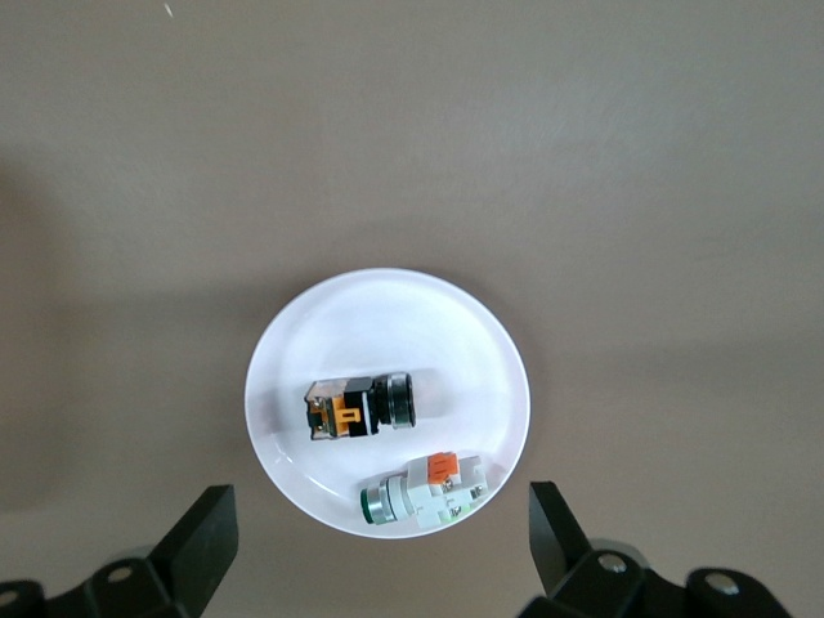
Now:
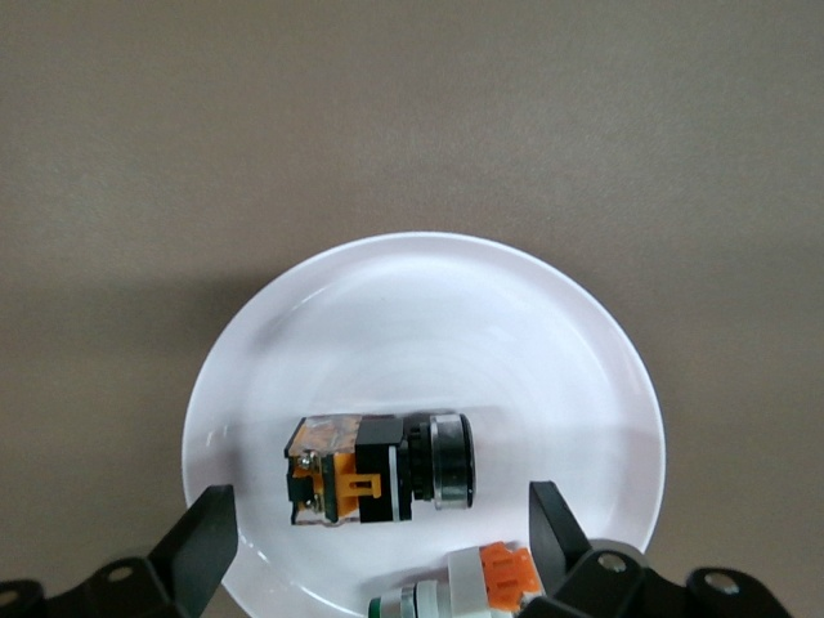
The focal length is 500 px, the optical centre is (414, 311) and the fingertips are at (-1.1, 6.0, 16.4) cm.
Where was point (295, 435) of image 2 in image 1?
[310, 390]
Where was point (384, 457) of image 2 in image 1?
[360, 398]
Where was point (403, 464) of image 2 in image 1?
[371, 402]
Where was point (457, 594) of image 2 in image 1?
[411, 480]
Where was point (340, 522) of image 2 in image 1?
[338, 437]
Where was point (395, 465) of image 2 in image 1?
[366, 402]
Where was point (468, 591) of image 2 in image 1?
[417, 478]
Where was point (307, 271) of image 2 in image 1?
[313, 293]
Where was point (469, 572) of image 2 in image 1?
[419, 469]
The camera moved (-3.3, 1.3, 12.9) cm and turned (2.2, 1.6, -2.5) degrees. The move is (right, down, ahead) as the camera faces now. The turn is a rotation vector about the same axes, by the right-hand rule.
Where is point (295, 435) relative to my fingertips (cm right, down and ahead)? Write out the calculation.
Match in image 1: (310, 390)
Lens distortion: small
Corrected for the turn = (310, 390) rotated by (-2.2, -1.6, 2.5) degrees = (291, 405)
Shift in y = 405 - 435 = -30 px
Pixels from centre = 405 - 311 = 94 px
Depth = (focal length × move down - pixels from centre × move ahead) / shift = (500 × 1.3 - 94 × 12.9) / (-30) = (650 - 1212.6) / (-30) = -562.6 / (-30) = 18.8 cm
Right of the camera = (x - centre x) × depth / focal length = (295 - 414) × 18.8 / 500 = -4.5 cm
Down from the camera = (y - centre y) × depth / focal length = (435 - 311) × 18.8 / 500 = 4.7 cm
Offset = (right, down, depth) - fingertips = (-4.5, 4.7, 18.8) - (-1.1, 6.0, 16.4) = (-3.4, -1.3, 2.4) cm
Between the fingers? no
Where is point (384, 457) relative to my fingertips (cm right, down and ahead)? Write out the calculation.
Match in image 1: (360, 398)
Lens distortion: small
Corrected for the turn = (360, 398) rotated by (-2.2, -1.6, 2.5) degrees = (341, 415)
Shift in x = 341 - 384 = -43 px
Pixels from centre = 341 - 414 = -73 px
Depth = (focal length × move right - pixels from centre × move ahead) / shift = (500 × (-3.3) - (-73) × 12.9) / (-43) = (-1650 - (-941.7)) / (-43) = -708.3 / (-43) = 16.5 cm
Right of the camera = (x - centre x) × depth / focal length = (384 - 414) × 16.5 / 500 = -1.0 cm
Down from the camera = (y - centre y) × depth / focal length = (457 - 311) × 16.5 / 500 = 4.8 cm
Offset = (right, down, depth) - fingertips = (-1.0, 4.8, 16.5) - (-1.1, 6.0, 16.4) = (0.1, -1.2, 0.1) cm
Between the fingers? maybe
